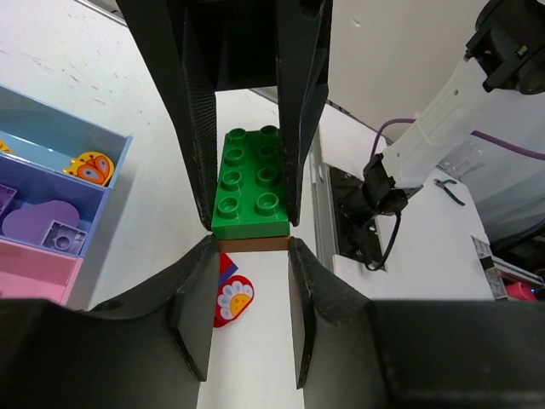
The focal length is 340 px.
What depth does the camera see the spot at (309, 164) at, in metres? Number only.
0.651
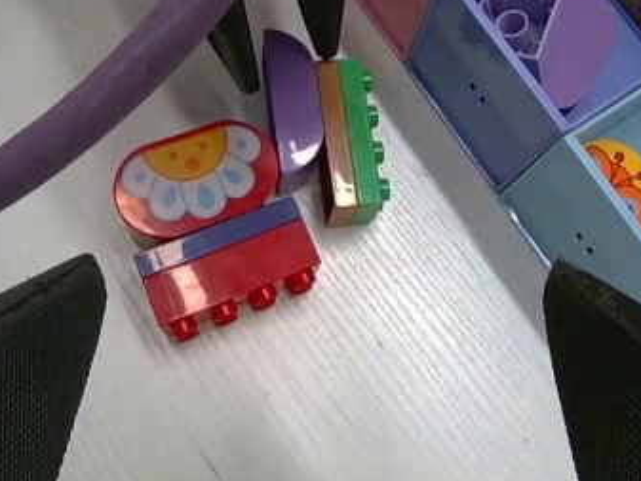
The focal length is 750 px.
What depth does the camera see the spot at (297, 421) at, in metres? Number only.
0.297
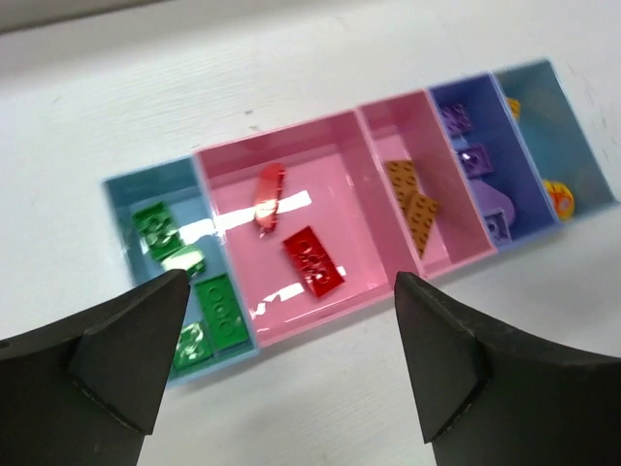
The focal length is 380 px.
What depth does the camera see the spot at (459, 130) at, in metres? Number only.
0.415
